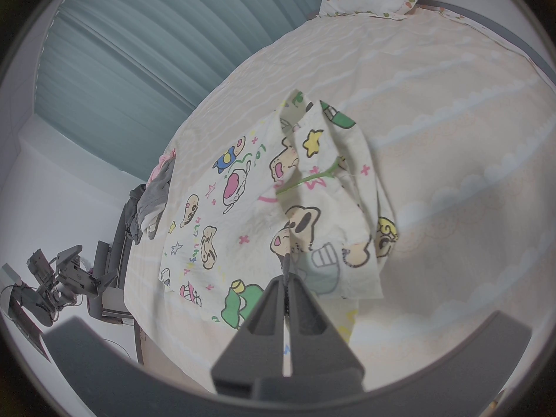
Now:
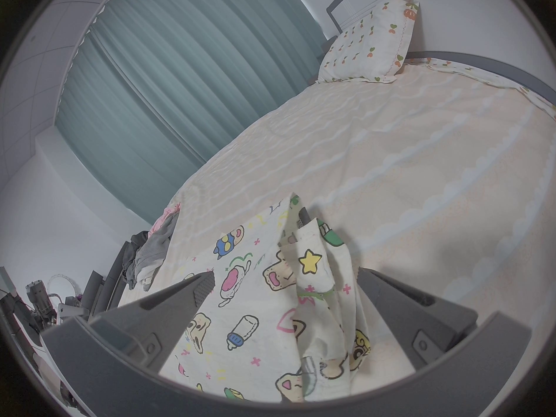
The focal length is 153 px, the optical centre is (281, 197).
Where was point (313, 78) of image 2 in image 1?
[313, 13]
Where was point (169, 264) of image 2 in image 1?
[171, 205]
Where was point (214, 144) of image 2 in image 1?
[205, 89]
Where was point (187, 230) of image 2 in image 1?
[186, 169]
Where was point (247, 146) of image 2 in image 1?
[242, 81]
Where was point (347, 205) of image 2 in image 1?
[359, 111]
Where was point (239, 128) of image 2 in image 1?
[231, 69]
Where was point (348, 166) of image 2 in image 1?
[357, 80]
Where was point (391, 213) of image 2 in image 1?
[404, 117]
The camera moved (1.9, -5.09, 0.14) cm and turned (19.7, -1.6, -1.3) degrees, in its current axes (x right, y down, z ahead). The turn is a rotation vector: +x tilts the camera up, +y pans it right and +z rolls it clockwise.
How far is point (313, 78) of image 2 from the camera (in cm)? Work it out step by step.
Match in image 1: (313, 13)
Lens distortion: too large to triangulate
Depth ≈ 116.9 cm
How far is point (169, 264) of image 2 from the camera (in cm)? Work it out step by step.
Match in image 1: (171, 205)
Lens distortion: too large to triangulate
Depth ≈ 35.8 cm
